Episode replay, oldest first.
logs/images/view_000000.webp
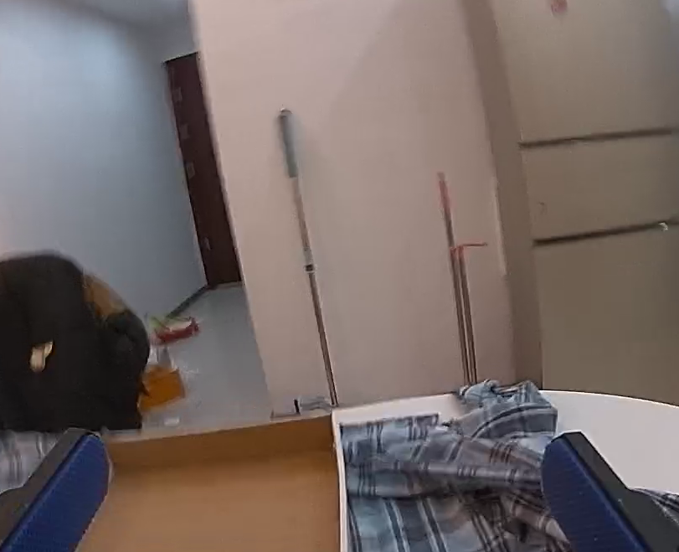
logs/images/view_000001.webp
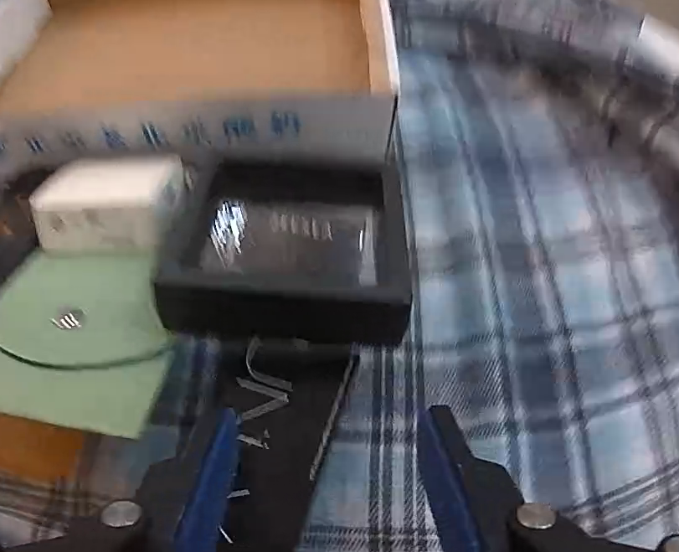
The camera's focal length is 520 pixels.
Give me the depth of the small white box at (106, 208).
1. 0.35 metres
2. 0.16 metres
2.

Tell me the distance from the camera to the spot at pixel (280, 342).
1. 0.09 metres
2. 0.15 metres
2.

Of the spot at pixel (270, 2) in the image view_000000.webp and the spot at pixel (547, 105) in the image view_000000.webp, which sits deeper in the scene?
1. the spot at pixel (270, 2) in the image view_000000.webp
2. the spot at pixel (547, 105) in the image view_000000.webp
1.

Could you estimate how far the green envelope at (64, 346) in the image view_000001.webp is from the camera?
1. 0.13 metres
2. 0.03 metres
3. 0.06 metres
1.

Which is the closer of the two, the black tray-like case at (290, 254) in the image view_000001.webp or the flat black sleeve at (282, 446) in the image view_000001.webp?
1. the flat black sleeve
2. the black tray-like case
1.

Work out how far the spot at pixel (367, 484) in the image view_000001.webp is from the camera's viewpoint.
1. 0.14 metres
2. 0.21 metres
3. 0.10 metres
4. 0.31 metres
1.

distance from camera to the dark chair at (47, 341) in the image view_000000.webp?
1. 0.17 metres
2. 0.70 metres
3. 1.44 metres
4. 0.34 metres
3.

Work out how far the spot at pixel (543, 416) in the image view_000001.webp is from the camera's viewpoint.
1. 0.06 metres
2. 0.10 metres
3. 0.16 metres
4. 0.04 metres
3.

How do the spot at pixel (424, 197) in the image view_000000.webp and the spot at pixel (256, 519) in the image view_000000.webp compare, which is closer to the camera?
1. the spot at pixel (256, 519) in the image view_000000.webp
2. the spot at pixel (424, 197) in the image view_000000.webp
1.

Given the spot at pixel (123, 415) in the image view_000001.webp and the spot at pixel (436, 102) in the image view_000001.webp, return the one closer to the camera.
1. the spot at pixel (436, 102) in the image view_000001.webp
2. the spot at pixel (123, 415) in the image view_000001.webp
2.

